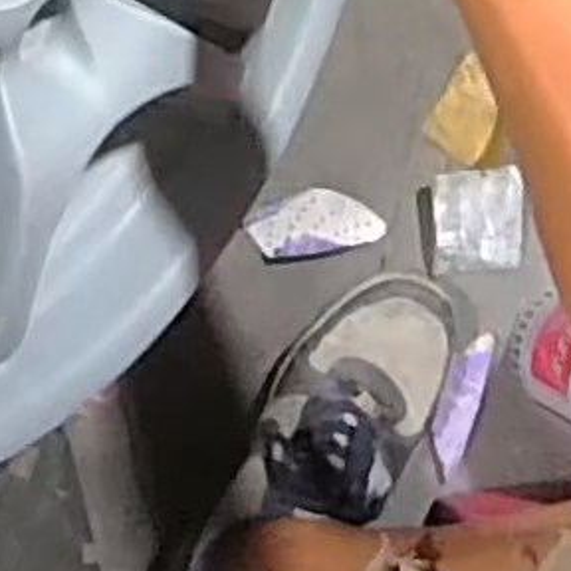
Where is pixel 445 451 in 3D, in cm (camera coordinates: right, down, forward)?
(10.5, 10.9, 76.6)

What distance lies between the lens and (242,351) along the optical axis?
2.462 feet

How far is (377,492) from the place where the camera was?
71.7 cm

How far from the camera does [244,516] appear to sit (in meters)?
0.665

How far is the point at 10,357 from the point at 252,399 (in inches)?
9.50

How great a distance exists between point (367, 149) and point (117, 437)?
0.800 feet

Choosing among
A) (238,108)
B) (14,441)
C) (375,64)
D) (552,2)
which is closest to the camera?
(552,2)

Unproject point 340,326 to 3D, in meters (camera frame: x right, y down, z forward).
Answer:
(0.033, 0.025, 0.711)

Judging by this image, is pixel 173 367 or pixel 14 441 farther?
pixel 173 367

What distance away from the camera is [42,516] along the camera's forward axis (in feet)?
2.394

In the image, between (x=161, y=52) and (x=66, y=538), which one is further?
(x=66, y=538)

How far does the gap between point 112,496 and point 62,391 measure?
0.699 ft

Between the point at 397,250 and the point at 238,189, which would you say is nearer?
the point at 238,189

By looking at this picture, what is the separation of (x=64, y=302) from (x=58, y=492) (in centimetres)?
21.1

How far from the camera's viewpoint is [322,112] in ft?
2.395

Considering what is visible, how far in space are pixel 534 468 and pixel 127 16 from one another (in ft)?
1.420

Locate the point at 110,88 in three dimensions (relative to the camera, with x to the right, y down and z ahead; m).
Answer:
(-0.077, -0.086, 0.506)

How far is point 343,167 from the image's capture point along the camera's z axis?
2.441 feet

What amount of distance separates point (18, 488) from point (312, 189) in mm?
265

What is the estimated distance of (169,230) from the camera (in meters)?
0.603

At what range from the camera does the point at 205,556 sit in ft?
2.191

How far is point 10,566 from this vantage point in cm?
73.0

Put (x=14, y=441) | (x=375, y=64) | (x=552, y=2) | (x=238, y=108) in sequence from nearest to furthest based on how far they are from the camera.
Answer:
1. (x=552, y=2)
2. (x=14, y=441)
3. (x=238, y=108)
4. (x=375, y=64)
